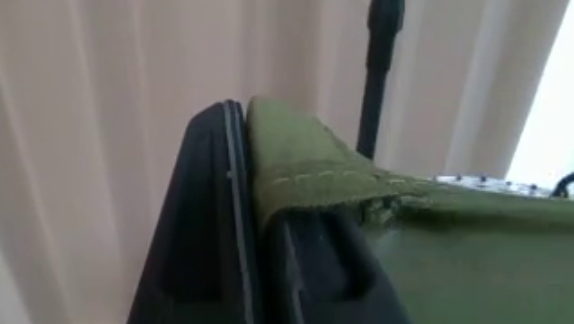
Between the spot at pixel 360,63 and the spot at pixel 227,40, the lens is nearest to the spot at pixel 227,40.
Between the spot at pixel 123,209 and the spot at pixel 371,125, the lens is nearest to the spot at pixel 371,125.
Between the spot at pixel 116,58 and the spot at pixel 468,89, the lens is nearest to the spot at pixel 116,58.
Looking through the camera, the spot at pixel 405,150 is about 1214 mm away.
